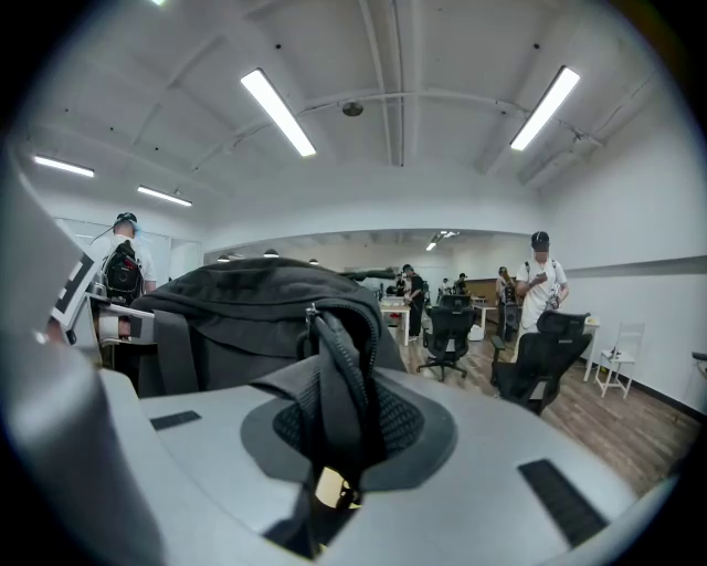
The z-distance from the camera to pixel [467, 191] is 2.53 meters.
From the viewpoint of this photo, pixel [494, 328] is 3.95 meters away.
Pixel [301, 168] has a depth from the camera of 3.14 meters.
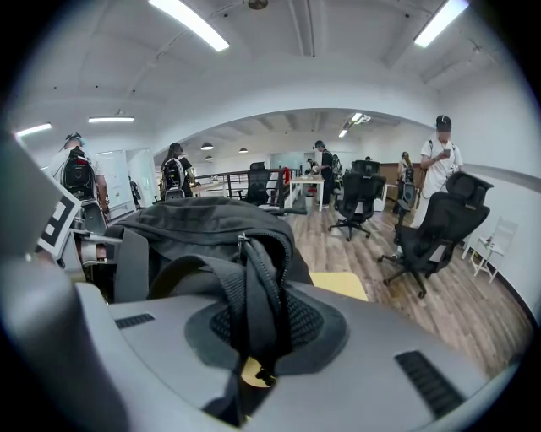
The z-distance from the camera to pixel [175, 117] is 2.63 meters.
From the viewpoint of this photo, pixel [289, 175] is 3.03 meters away.
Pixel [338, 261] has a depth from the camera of 1.36 meters.
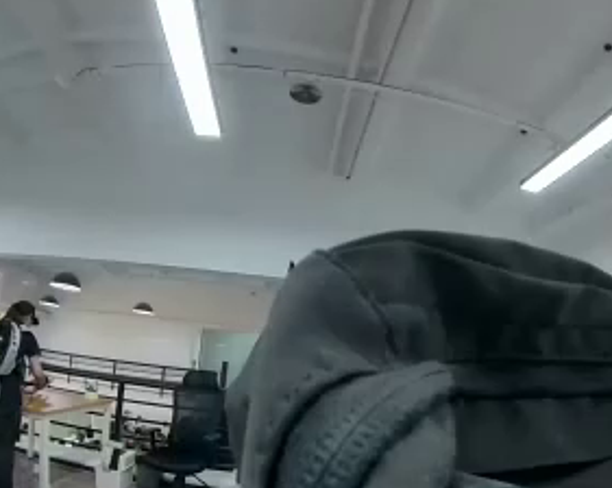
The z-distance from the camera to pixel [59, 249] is 3.39 meters.
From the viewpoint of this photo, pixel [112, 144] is 3.82 meters away.
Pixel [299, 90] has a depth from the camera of 2.01 meters.
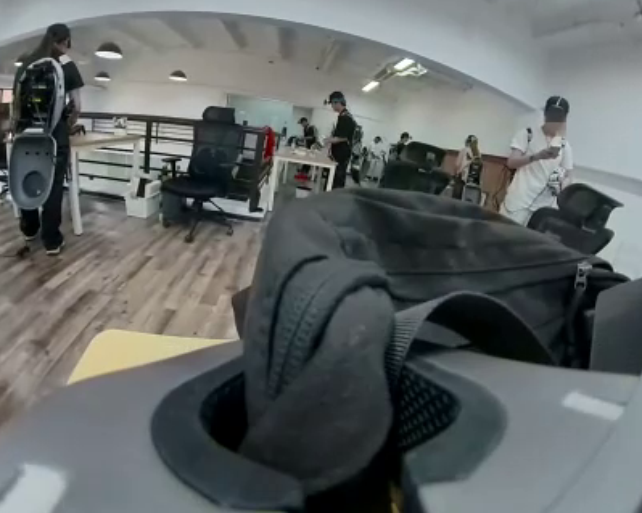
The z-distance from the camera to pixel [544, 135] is 1.23 meters.
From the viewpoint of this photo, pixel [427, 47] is 1.98 meters away.
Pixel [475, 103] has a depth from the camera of 3.83 meters.
